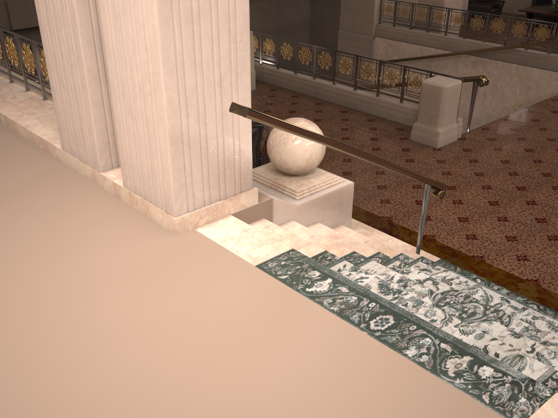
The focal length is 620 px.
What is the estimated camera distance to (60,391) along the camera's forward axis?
289 cm

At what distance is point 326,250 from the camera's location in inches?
172

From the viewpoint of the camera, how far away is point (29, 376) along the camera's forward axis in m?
2.98

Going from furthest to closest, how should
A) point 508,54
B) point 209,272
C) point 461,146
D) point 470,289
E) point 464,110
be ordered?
point 464,110
point 508,54
point 461,146
point 470,289
point 209,272

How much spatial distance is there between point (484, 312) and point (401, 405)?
154 cm

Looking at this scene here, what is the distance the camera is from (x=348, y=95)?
32.4ft

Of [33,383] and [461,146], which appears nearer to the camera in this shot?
[33,383]

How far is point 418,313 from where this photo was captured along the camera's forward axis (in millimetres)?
3715

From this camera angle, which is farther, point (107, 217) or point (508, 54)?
point (508, 54)

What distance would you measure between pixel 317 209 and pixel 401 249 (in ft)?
2.76

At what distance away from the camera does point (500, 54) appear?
12.4 metres

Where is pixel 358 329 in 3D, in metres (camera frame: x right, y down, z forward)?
(0.43, 0.65, 3.35)

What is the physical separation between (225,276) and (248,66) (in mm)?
1439

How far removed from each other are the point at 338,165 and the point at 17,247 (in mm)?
4570

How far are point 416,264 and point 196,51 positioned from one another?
2.35 m

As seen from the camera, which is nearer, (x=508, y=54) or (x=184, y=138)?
(x=184, y=138)

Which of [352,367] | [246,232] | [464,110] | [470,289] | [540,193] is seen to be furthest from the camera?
[464,110]

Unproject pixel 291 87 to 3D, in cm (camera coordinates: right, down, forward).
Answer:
(20, -204, 1077)

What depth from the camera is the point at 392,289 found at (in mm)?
3942

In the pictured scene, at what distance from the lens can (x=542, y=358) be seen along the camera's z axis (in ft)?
11.6

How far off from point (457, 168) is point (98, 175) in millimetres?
4584

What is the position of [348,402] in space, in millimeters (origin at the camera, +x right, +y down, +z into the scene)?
(325, 901, 2854)

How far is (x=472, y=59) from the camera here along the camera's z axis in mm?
12843
